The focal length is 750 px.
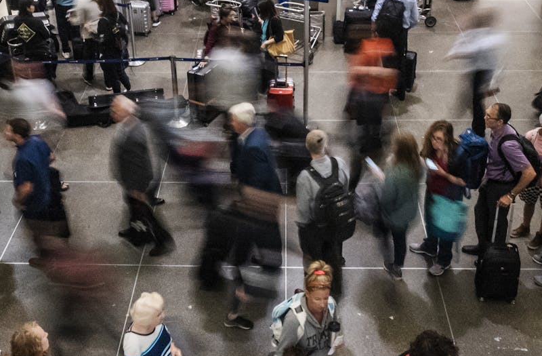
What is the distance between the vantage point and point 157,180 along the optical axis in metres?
7.98

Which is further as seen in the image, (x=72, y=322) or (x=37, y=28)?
(x=37, y=28)

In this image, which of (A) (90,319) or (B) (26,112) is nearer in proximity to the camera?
(A) (90,319)

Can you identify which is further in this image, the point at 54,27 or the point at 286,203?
the point at 54,27

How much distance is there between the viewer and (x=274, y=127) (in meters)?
7.16

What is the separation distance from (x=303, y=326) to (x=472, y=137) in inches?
108

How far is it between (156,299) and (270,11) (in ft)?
20.5

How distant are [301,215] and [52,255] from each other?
1902 millimetres

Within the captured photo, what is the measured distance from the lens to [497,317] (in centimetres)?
643

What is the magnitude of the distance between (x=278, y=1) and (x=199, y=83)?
141 inches

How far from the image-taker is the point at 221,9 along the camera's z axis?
9.30 metres

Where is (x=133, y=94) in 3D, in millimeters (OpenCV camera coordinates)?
(-1778, -1080, 9816)

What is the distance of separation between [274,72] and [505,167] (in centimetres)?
399

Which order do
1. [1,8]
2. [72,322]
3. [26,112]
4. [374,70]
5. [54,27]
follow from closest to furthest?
[72,322], [374,70], [26,112], [54,27], [1,8]

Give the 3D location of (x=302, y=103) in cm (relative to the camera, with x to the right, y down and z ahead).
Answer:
(42, -100, 1013)

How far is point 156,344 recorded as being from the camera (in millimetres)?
4542

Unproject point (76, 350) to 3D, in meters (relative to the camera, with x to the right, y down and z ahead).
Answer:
(-1.56, 1.39, 6.10)

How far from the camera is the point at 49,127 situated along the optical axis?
31.4ft

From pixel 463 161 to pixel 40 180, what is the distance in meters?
3.53

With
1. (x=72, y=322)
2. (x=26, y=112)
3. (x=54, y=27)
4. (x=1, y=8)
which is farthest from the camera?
(x=1, y=8)

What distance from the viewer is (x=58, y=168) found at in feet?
28.5

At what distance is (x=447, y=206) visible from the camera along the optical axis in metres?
6.29

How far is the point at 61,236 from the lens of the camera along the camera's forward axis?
274 inches
